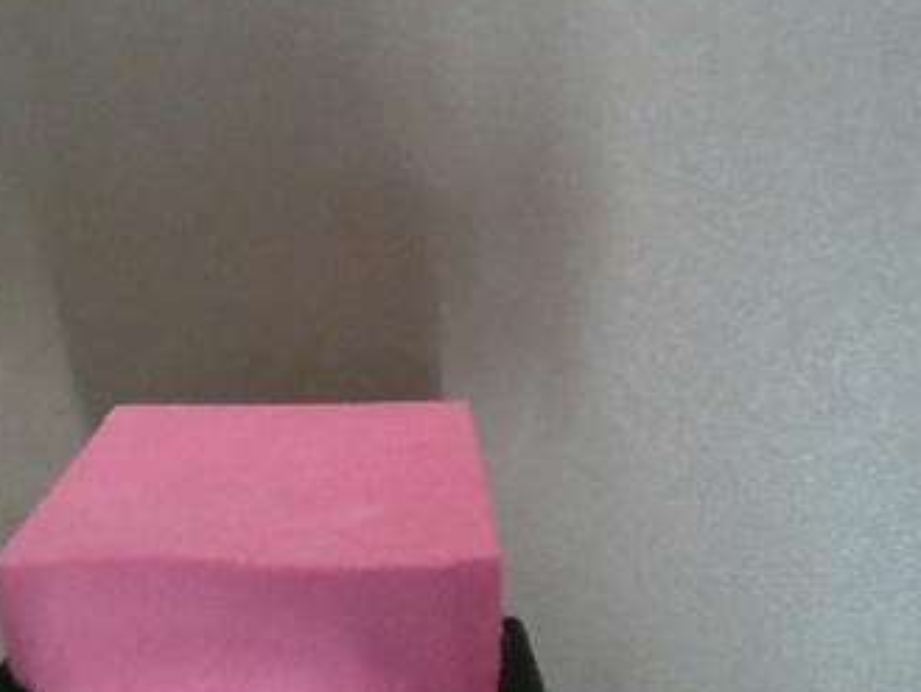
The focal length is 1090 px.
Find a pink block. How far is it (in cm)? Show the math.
Position in the image: (247, 600)
Opposite edges: (20, 677), (496, 677)
Span in the image = 496 - 20 = 476 px
Real span ≈ 5.7 cm
Depth = focal length * real span / span in the image = 1090 * 5.7 / 476 = 13.1 cm
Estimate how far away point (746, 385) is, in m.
0.187
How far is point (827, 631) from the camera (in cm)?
19.4
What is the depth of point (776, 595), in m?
0.194
